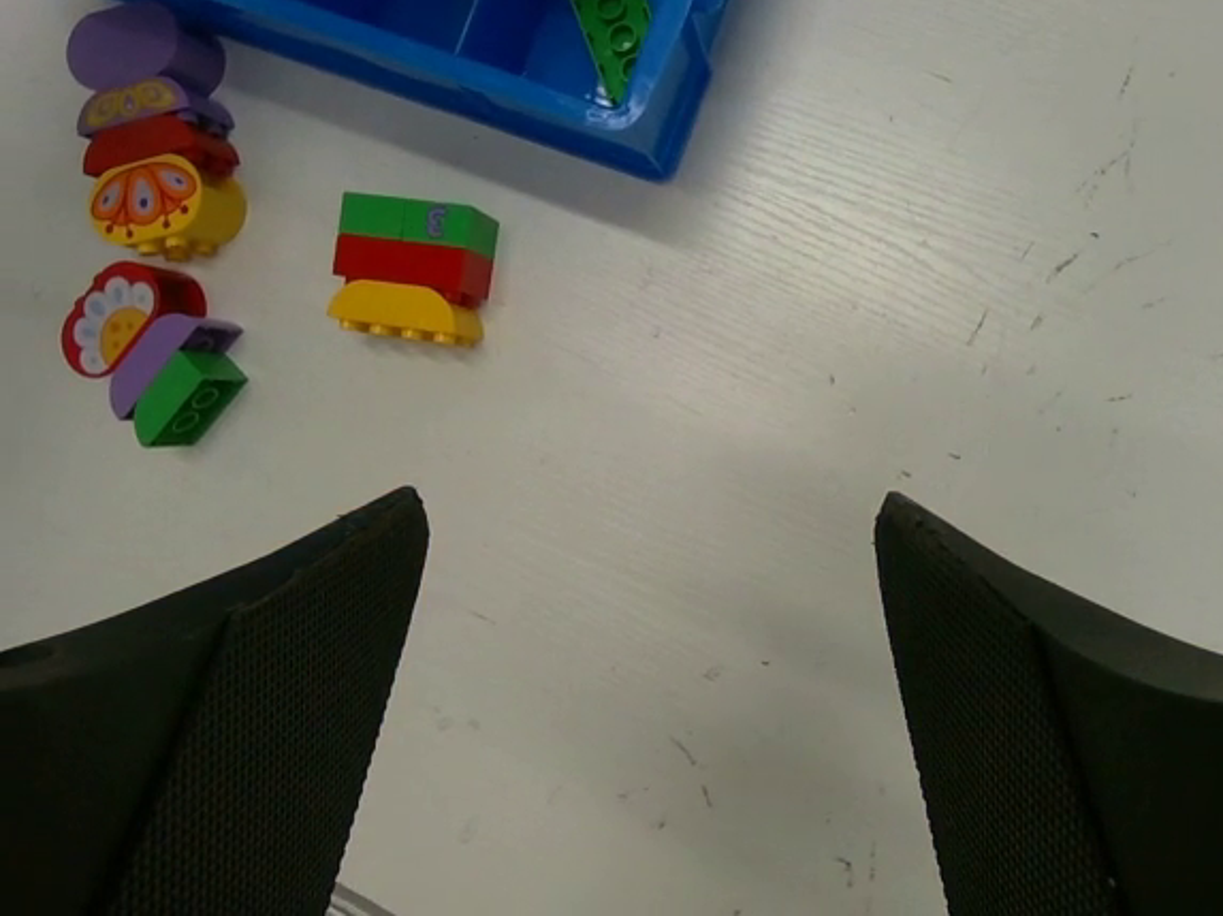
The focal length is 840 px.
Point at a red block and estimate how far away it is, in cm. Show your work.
Location: (457, 274)
Opposite edges: (335, 248), (489, 284)
Size in the image = sqrt((489 - 335)^2 + (284 - 248)^2) = 158 px
Physical size: about 7.1 cm
Depth = focal length * physical size / size in the image = 840 * 7.1 / 158 = 37.7 cm
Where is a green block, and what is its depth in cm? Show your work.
Location: (193, 391)
Opposite edges: (148, 446), (220, 356)
Size in the image = sqrt((220 - 148)^2 + (446 - 356)^2) = 115 px
Physical size: about 5.4 cm
Depth = focal length * physical size / size in the image = 840 * 5.4 / 115 = 39.4 cm
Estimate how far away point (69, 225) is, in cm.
44.2
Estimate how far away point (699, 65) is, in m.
0.35
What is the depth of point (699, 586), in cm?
38.1
